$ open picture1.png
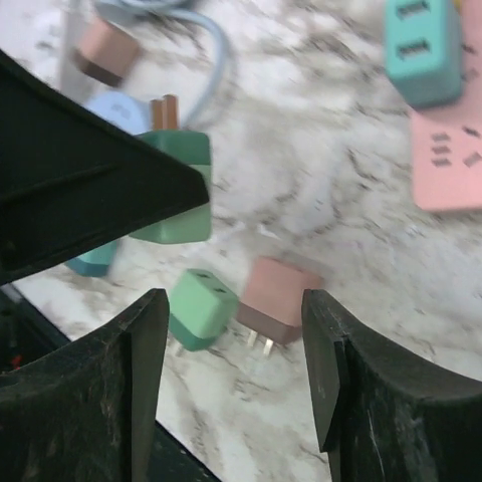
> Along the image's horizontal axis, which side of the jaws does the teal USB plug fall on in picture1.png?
right
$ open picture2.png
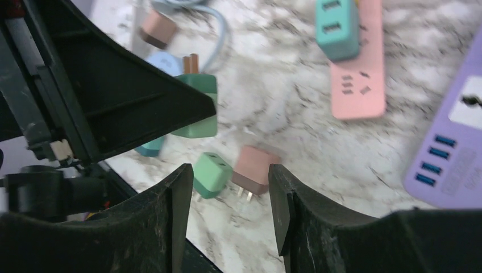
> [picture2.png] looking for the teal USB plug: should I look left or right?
right
